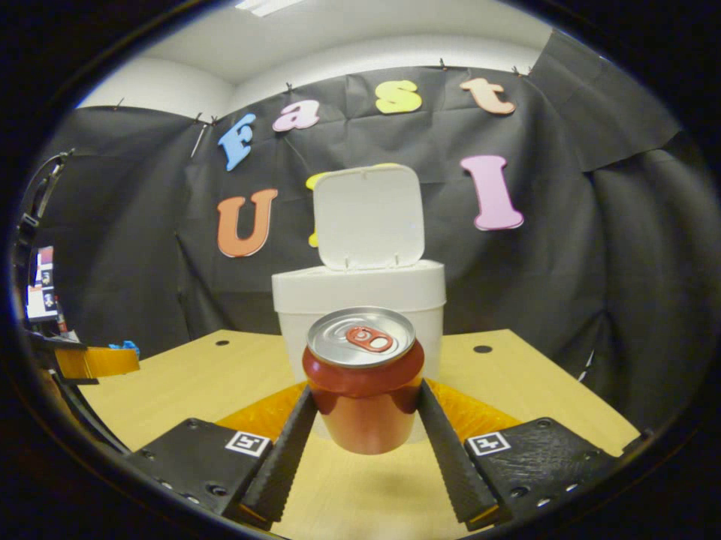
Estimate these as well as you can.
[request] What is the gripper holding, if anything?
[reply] A red drink can
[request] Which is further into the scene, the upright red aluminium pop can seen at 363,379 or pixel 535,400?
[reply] Pixel 535,400
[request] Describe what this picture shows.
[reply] A fisheye view shows a red can between two gripper jaws, with a white open-lidded bin on a wooden table behind it and colourful letters on a black curtain.
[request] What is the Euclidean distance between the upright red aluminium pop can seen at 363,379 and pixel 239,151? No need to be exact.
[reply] About 123 cm
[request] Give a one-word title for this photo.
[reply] Gripping
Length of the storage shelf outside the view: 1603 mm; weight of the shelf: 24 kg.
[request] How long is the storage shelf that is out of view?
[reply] The storage shelf is 1603 mm long.
